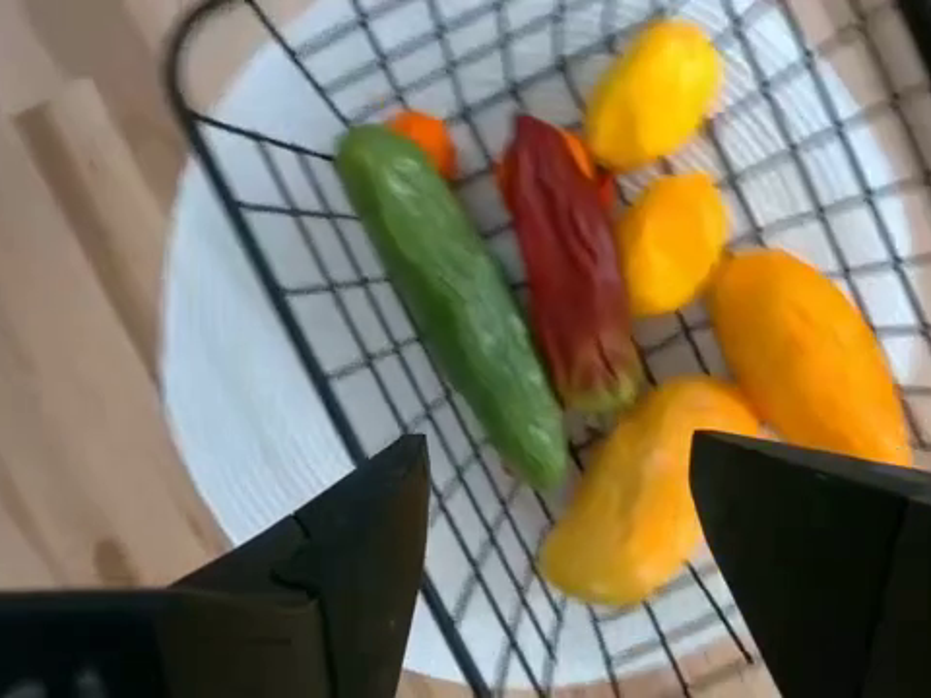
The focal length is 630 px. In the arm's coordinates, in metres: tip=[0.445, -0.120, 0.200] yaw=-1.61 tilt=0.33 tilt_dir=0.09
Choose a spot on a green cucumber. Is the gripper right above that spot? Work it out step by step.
Green cucumber: pixel (452, 301)
Spot straight below the gripper: (542, 384)
Offset right in the picture ≈ -0.036 m
Offset up in the picture ≈ 0.034 m
Picture right, in the arm's axes = (cos(yaw), sin(yaw)) = (cos(-1.61), sin(-1.61)) = (-0.039, -0.999)
Picture up, in the arm's axes = (-sin(yaw), cos(yaw)) = (0.999, -0.039)
Move = offset right × picture right + offset up × picture up = -0.036 × (-0.039, -0.999) + 0.034 × (0.999, -0.039) = (0.035, 0.035) m
New position = tip + move = (0.445, -0.120) + (0.035, 0.035) = (0.480, -0.085) m
Length of the move = √(0.035² + 0.035²) = 0.049 m
Lined up (within 0.02 m)? 0.049 ≥ 0.02, so no
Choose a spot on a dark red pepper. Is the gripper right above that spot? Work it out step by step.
Dark red pepper: pixel (565, 262)
Spot straight below the gripper: (542, 384)
Offset right in the picture ≈ 0.009 m
Offset up in the picture ≈ 0.049 m
Picture right, in the arm's axes = (cos(yaw), sin(yaw)) = (cos(-1.61), sin(-1.61)) = (-0.039, -0.999)
Picture up, in the arm's axes = (-sin(yaw), cos(yaw)) = (0.999, -0.039)
Move = offset right × picture right + offset up × picture up = 0.009 × (-0.039, -0.999) + 0.049 × (0.999, -0.039) = (0.049, -0.011) m
New position = tip + move = (0.445, -0.120) + (0.049, -0.011) = (0.494, -0.131) m
Length of the move = √(0.049² + (-0.011)²) = 0.050 m
Lined up (within 0.02 m)? 0.050 ≥ 0.02, so no
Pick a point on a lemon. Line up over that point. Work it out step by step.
Lemon: pixel (652, 88)
Spot straight below the gripper: (542, 384)
Offset right in the picture ≈ 0.045 m
Offset up in the picture ≈ 0.122 m
Picture right, in the arm's axes = (cos(yaw), sin(yaw)) = (cos(-1.61), sin(-1.61)) = (-0.039, -0.999)
Picture up, in the arm's axes = (-sin(yaw), cos(yaw)) = (0.999, -0.039)
Move = offset right × picture right + offset up × picture up = 0.045 × (-0.039, -0.999) + 0.122 × (0.999, -0.039) = (0.120, -0.050) m
New position = tip + move = (0.445, -0.120) + (0.120, -0.050) = (0.565, -0.170) m
Length of the move = √(0.120² + (-0.050)²) = 0.130 m
Lined up before moving (within 0.02 m)? 0.130 ≥ 0.02, so no
